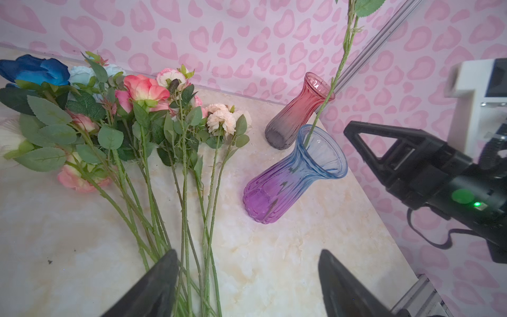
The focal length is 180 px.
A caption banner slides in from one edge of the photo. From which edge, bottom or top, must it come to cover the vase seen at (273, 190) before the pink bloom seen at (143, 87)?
bottom
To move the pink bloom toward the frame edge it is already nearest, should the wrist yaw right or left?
right
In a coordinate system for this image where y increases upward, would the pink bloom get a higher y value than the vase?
yes
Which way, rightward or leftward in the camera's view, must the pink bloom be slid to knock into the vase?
rightward
